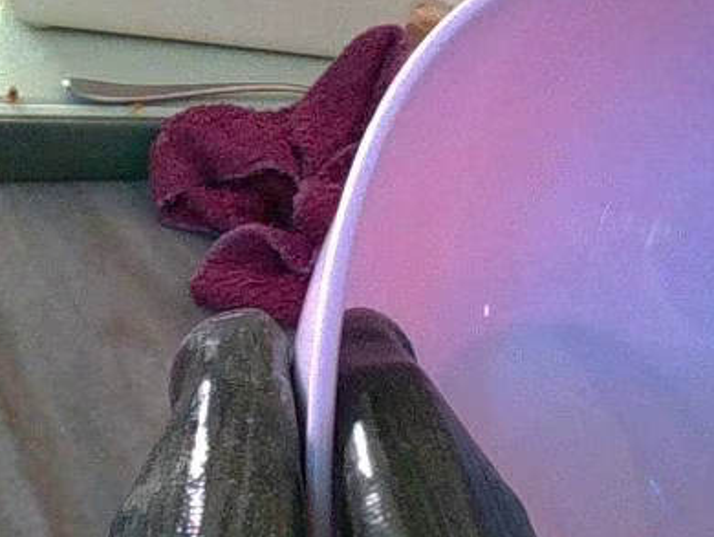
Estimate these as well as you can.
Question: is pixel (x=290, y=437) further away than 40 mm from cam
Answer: Yes.

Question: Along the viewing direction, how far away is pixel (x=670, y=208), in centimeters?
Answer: 15 cm.

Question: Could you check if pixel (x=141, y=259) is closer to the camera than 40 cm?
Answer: Yes.

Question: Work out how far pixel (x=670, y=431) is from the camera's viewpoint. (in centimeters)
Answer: 15 cm.

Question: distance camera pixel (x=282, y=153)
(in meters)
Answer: 0.24 m.

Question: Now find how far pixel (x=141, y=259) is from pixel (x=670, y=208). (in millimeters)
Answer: 139 mm.

